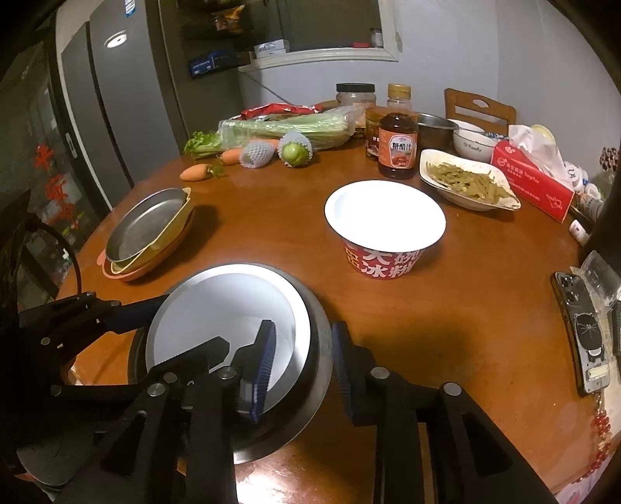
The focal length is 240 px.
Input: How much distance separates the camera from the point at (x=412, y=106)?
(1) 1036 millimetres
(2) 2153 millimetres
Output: 1
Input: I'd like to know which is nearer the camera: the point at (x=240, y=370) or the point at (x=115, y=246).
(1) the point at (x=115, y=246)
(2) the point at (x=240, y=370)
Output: 2
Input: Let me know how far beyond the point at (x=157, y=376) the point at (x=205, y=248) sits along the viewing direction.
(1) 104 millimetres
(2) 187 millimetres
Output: 2
